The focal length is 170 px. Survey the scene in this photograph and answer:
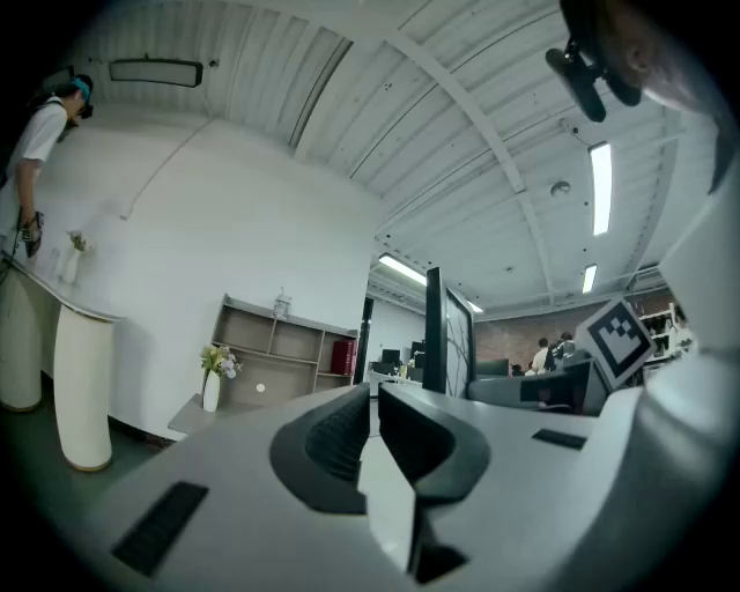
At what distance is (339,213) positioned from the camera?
4.981 ft

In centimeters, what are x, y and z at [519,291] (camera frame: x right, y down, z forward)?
(362.8, -11.0, 350.6)

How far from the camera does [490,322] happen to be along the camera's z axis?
4729mm

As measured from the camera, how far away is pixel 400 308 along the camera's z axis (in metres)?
5.048

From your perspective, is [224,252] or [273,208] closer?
[224,252]

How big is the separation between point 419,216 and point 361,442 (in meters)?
2.433

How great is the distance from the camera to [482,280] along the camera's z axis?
3352 millimetres

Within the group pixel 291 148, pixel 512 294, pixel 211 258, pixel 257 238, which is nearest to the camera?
pixel 211 258

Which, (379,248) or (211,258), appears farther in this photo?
(379,248)

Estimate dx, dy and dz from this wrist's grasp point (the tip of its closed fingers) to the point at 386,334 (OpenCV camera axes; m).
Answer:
(0.410, 0.959, 4.416)

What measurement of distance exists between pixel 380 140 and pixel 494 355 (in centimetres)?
557.3

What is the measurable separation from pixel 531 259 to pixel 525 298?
2.005m

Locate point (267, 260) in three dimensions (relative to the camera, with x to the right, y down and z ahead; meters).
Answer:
(-0.704, -0.244, 1.079)

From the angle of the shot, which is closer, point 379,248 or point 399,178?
point 399,178

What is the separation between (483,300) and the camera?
169.16 inches

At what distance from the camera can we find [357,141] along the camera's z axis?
131.9cm

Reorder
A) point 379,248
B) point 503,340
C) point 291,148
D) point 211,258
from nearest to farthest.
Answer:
point 211,258, point 291,148, point 379,248, point 503,340

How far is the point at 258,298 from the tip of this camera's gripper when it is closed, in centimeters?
115.3

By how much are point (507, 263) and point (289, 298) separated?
3.430 m

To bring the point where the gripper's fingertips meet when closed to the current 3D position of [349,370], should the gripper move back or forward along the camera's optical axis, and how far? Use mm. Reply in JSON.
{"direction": "forward", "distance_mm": 1002}

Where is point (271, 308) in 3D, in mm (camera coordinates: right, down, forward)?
(-646, 76, 1041)

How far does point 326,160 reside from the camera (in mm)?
1528

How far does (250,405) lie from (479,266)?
3.679 metres

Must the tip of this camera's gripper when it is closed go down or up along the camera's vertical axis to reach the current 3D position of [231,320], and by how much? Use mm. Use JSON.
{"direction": "down", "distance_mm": 93}

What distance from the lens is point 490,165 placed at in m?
1.280

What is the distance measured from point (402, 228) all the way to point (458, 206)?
0.815 m

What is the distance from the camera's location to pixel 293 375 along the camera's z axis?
103.3cm
